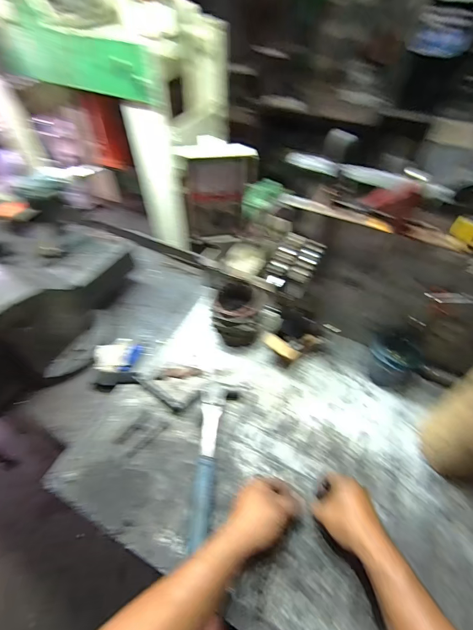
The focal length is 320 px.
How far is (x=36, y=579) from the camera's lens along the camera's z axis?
1149 millimetres

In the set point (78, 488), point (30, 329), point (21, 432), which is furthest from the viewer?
point (21, 432)

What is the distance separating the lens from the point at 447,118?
2220 millimetres

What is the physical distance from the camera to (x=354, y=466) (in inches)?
23.76

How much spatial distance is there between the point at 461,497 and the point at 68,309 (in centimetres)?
86.1

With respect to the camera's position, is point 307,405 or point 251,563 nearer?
point 251,563

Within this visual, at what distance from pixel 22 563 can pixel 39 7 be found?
1.754 metres

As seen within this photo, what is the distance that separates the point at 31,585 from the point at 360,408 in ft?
4.422

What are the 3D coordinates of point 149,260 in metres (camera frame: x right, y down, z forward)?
(-0.268, -0.168, 0.978)

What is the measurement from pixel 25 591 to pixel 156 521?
41.35 inches

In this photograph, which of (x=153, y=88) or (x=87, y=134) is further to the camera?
(x=87, y=134)

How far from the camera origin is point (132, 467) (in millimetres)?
608

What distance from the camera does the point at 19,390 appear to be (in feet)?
2.254

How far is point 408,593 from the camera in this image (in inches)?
14.54

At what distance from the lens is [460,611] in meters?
0.469

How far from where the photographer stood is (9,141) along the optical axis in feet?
7.118

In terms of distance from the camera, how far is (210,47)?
2.973 feet

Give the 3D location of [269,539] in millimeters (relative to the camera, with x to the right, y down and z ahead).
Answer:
(47, 319, 453)

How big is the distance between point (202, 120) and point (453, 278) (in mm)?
805

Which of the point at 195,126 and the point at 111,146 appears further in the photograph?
the point at 111,146

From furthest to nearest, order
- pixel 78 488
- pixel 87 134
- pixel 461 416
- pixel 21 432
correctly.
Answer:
1. pixel 21 432
2. pixel 87 134
3. pixel 78 488
4. pixel 461 416

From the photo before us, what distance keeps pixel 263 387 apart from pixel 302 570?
0.327 m

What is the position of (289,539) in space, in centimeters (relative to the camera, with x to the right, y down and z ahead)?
(8.7, 37.3, 52.9)
